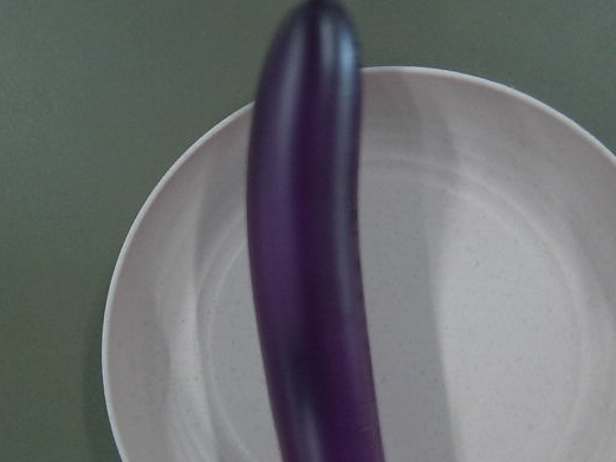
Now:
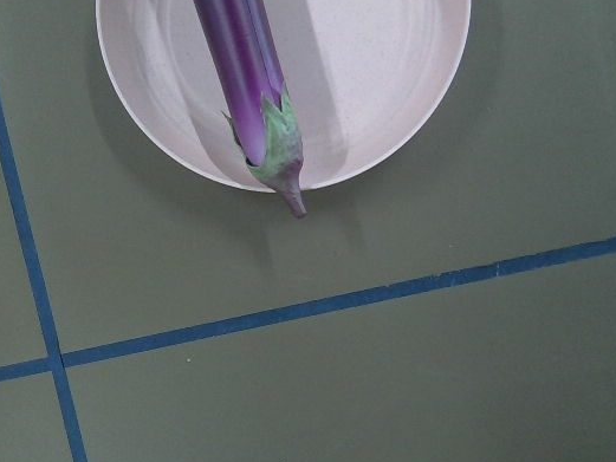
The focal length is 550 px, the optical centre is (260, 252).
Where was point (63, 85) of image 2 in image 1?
[48, 367]
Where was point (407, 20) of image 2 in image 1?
[576, 385]
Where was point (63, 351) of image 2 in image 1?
out of view
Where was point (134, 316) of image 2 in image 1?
out of view
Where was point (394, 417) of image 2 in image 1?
out of view
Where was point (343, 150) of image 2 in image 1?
out of view
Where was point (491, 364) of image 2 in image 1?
out of view
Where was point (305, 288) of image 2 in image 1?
out of view
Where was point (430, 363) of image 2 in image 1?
out of view
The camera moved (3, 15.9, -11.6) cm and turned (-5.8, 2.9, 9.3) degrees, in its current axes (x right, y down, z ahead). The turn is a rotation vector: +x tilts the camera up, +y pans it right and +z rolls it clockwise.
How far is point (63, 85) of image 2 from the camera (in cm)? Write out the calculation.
In image 1: (48, 367)
Lens distortion: small
With the camera's turn undone = (48, 367) rotated by (5.8, -2.9, -9.3) degrees = (37, 347)
Parallax in y = 347 - 85 = 262 px
Pixels from centre = 347 - 252 = 95 px
Depth = (focal length * move down - pixels from centre * move ahead) / parallax = (550 * 15.9 - 95 * (-11.6)) / 262 = (8745 - (-1102)) / 262 = 9847 / 262 = 37.6 cm
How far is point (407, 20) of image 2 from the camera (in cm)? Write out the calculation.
In image 1: (576, 385)
Lens distortion: small
With the camera's turn undone = (576, 385) rotated by (5.8, -2.9, -9.3) degrees = (548, 277)
Parallax in y = 277 - 20 = 257 px
Pixels from centre = 277 - 252 = 25 px
Depth = (focal length * move down - pixels from centre * move ahead) / parallax = (550 * 15.9 - 25 * (-11.6)) / 257 = (8745 - (-290)) / 257 = 9035 / 257 = 35.2 cm
